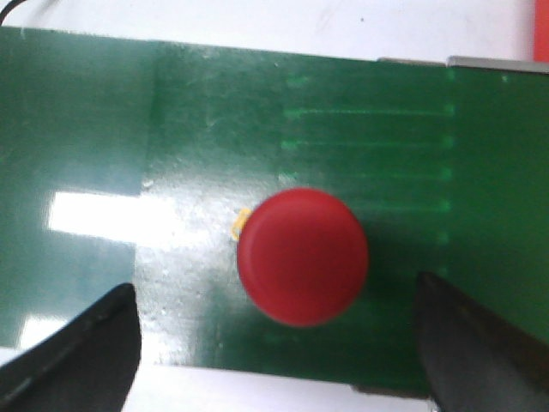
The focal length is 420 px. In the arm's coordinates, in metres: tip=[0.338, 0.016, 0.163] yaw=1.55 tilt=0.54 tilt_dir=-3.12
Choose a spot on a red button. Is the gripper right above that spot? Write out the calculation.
Red button: pixel (302, 256)
Spot straight below the gripper: (283, 306)
Gap right in the picture ≈ 0.007 m
Gap up in the picture ≈ 0.016 m
Picture right, in the arm's axes = (cos(yaw), sin(yaw)) = (cos(1.55), sin(1.55)) = (0.021, 1.000)
Picture up, in the arm's axes = (-sin(yaw), cos(yaw)) = (-1.000, 0.021)
Move = gap right × picture right + gap up × picture up = 0.007 × (0.021, 1.000) + 0.016 × (-1.000, 0.021) = (-0.016, 0.007) m
Target = tip + move = (0.338, 0.016) + (-0.016, 0.007) = (0.322, 0.023) m
Length of the move = √((-0.016)² + 0.007²) = 0.017 m
Lined up (within 0.02 m)? 0.017 < 0.02, so yes
